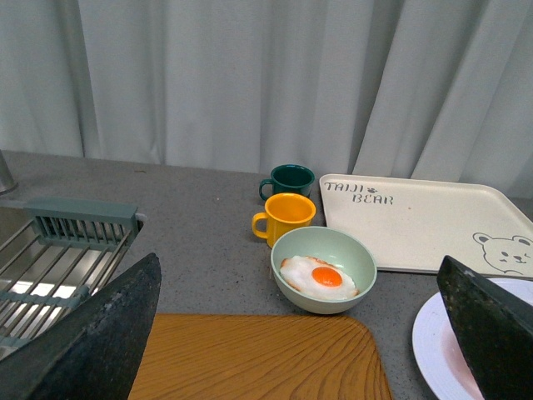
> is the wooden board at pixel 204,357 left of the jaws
Yes.
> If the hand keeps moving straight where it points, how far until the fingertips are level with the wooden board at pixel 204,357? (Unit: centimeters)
14.5 cm.
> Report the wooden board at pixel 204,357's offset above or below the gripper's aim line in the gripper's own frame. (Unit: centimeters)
24.6 cm down.
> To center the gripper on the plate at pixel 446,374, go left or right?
Right.
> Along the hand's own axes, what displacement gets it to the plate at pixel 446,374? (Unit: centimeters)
17.6 cm right, 24.8 cm down, 12.6 cm forward.
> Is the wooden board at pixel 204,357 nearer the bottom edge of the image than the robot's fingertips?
Yes.
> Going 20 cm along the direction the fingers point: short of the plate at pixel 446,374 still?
No.
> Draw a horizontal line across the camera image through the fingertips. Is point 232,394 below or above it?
Below.
